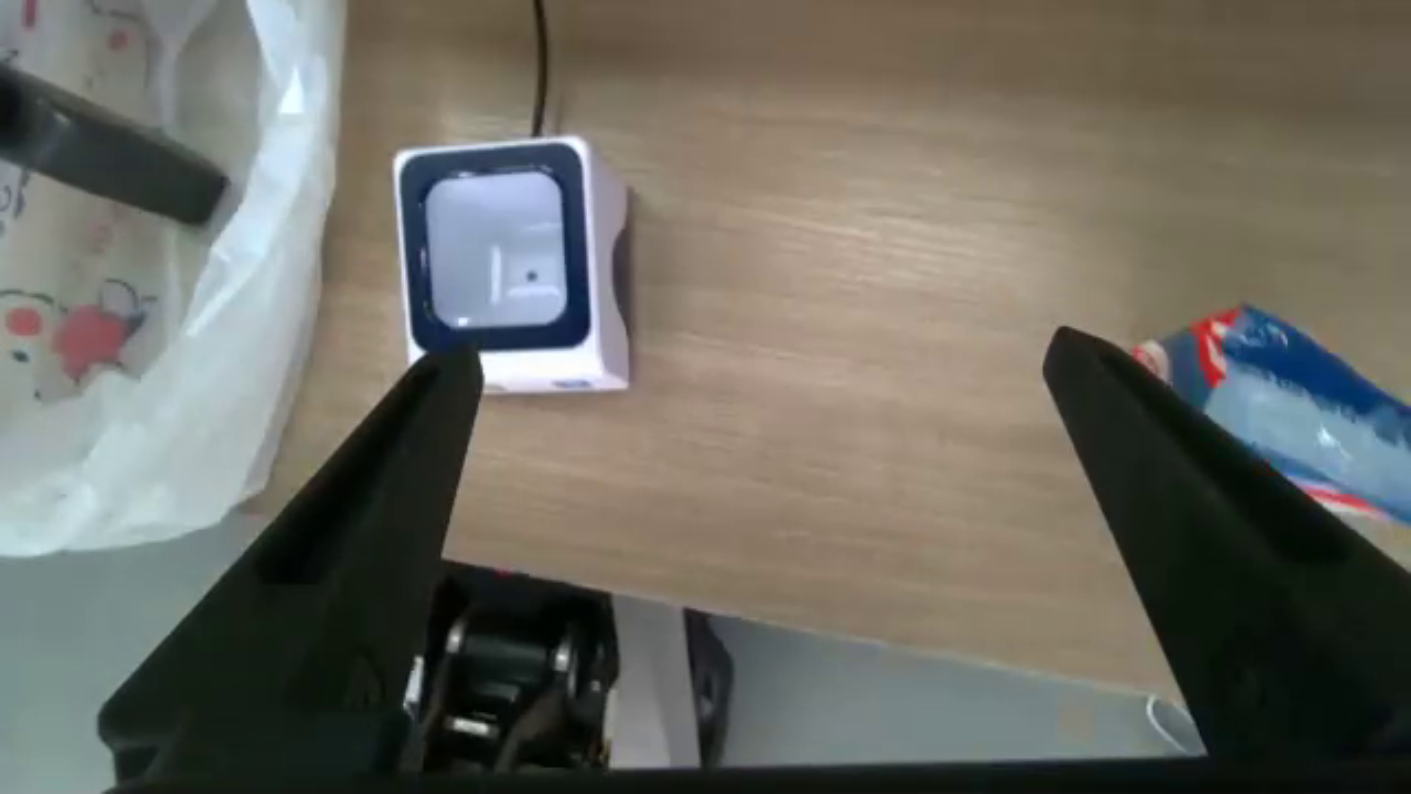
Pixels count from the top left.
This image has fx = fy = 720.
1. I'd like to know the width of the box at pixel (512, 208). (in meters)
Around 0.103 meters across.
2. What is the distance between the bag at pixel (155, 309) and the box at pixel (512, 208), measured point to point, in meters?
Straight line: 0.252 meters.
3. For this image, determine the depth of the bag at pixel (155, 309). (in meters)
Around 0.403 meters.
